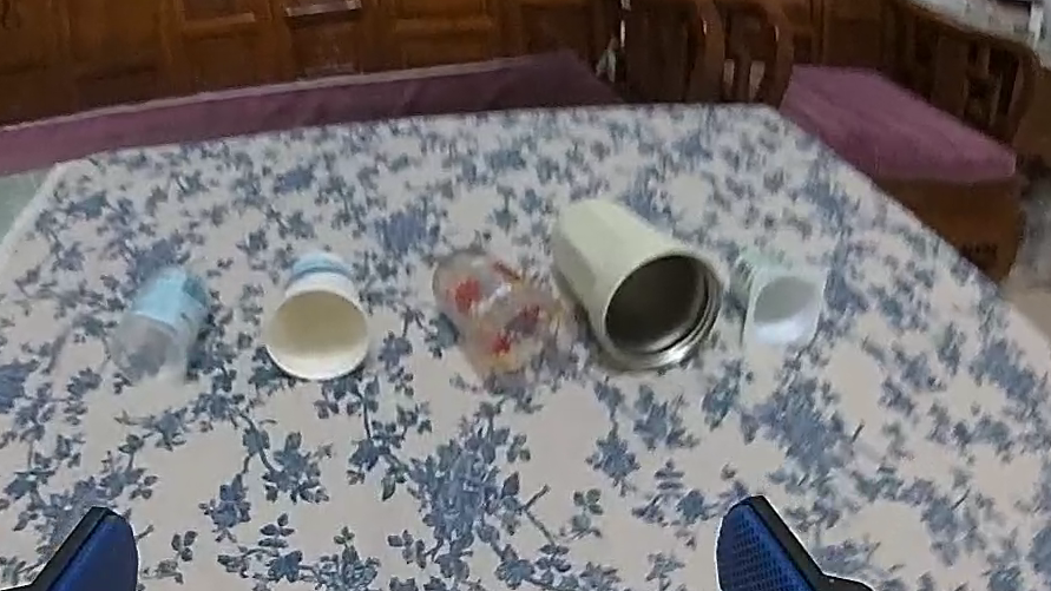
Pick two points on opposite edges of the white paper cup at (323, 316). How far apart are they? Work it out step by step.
Real size ~ 6.4 cm
Endpoints: (270, 316), (366, 316)
Apparent size = 366 - 270 = 96 px
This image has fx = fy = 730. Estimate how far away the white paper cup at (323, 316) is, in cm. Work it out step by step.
Depth = focal length * real size / apparent size = 730 * 6.4 / 96 = 48.7 cm
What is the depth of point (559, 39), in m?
1.478
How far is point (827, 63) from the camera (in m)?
1.515
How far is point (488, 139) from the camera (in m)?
0.838
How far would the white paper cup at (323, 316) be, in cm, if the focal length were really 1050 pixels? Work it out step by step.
Depth = focal length * real size / apparent size = 1050 * 6.4 / 96 = 70.0 cm
